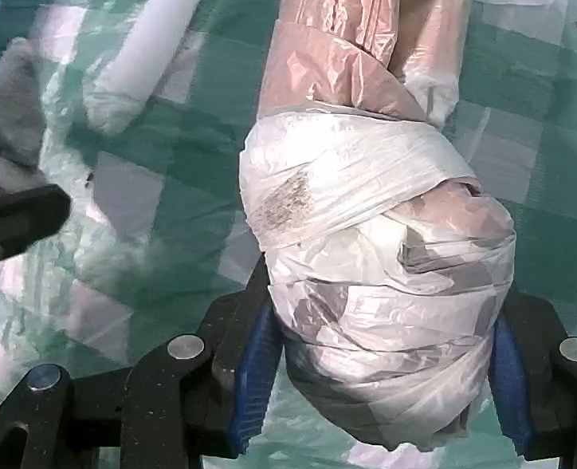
Q: What's the distance to pixel <382, 69> from the camera position? In centimeters, please. Round it.
A: 9 centimetres
Q: So how far away from us is pixel <542, 175> in this picture? In centimeters, please. Round it.
A: 16 centimetres
Q: distance from camera to pixel <434, 336>? In centimeters, please. Round it.
A: 8 centimetres
